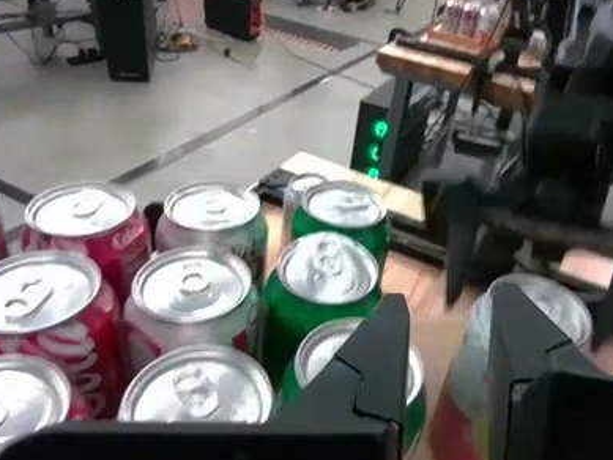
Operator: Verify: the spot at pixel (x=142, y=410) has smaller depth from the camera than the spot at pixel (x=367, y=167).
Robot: Yes.
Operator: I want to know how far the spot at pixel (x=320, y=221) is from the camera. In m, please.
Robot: 0.31 m.
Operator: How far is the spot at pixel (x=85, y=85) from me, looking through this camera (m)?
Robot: 3.37 m.
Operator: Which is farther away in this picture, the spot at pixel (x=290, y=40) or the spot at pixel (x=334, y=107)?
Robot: The spot at pixel (x=290, y=40).
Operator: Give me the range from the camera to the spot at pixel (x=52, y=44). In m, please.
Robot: 3.73 m.
